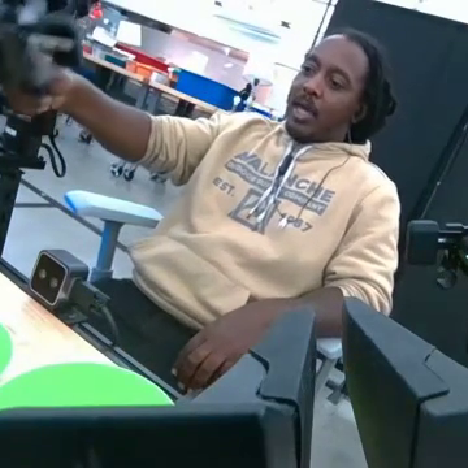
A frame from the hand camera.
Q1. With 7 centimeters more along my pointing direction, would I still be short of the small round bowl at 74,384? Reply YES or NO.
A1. YES

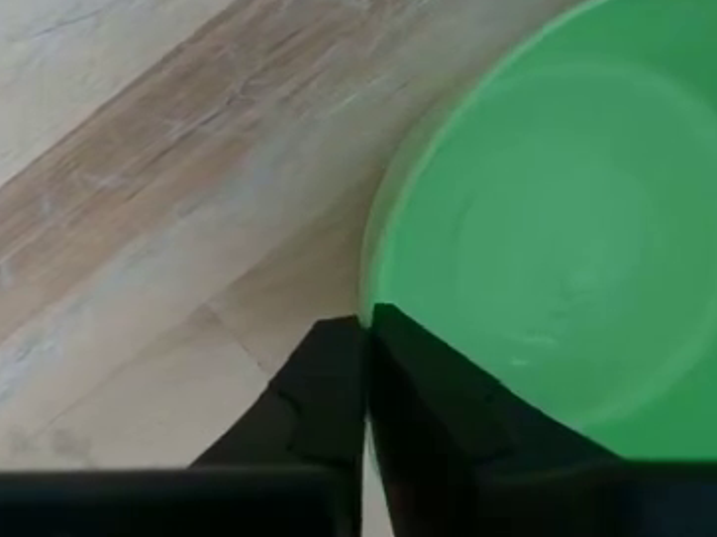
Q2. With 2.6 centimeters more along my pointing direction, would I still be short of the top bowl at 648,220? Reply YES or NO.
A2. YES

